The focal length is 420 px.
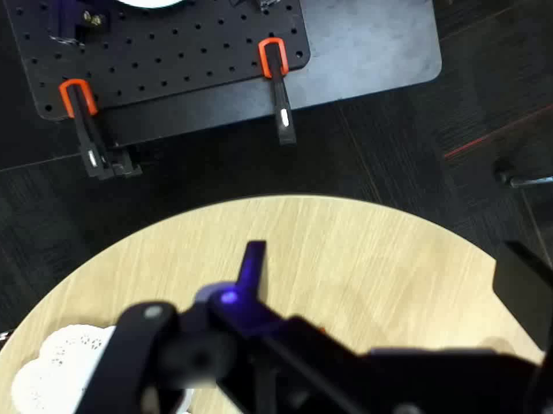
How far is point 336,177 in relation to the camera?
4.477 feet

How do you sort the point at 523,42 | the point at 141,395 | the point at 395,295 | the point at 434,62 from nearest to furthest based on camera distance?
the point at 141,395
the point at 434,62
the point at 395,295
the point at 523,42

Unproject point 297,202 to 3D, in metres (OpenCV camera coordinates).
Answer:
(0.027, -0.005, 0.538)

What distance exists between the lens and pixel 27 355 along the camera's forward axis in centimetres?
55.6

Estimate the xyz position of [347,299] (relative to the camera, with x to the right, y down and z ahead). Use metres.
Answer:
(0.096, 0.124, 0.563)

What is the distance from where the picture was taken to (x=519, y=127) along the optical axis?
4.525 ft

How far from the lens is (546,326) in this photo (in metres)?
0.122

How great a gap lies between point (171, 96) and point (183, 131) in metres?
0.041

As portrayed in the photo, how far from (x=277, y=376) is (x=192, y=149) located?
127.6cm

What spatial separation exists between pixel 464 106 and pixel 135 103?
3.879ft

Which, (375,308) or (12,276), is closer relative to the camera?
(375,308)

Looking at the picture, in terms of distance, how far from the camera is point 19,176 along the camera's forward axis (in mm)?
1302

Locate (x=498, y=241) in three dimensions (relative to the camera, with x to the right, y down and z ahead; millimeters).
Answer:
(763, 118, 1411)

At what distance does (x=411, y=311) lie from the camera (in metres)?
0.572

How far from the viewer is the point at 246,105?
0.507m

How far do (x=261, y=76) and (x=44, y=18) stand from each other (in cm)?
24.1

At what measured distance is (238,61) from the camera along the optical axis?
0.487m

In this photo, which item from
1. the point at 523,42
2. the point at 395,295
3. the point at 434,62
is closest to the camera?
the point at 434,62

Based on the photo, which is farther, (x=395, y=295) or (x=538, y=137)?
(x=538, y=137)

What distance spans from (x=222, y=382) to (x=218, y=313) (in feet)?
0.067

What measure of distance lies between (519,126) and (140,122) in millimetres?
1322

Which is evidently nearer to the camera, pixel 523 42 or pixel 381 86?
pixel 381 86

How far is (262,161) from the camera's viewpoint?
1.344 meters
